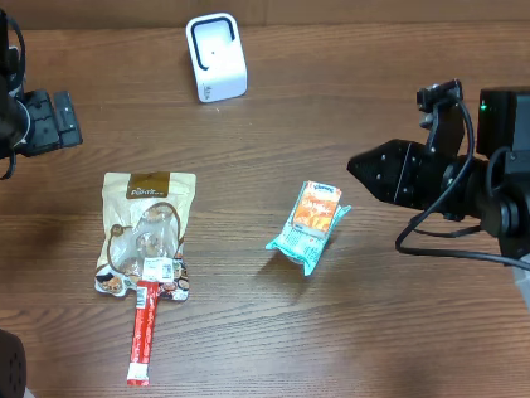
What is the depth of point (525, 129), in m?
0.490
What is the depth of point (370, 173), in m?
0.687
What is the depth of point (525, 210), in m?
0.452
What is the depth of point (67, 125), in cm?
68.6
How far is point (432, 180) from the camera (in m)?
0.579
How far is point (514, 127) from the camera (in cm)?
49.3
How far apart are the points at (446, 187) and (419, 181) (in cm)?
3.0
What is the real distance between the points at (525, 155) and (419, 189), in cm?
11.4
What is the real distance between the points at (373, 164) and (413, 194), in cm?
9.4
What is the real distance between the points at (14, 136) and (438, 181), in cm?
44.6
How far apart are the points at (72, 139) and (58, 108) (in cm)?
4.0
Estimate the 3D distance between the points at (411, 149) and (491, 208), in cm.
12.5
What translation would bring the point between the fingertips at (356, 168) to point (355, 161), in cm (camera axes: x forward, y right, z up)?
-1.6, -0.5, 0.6
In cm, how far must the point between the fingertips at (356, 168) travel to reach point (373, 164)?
1.9
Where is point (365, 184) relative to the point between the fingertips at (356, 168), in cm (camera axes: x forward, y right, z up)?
-3.7, 0.1, -2.2
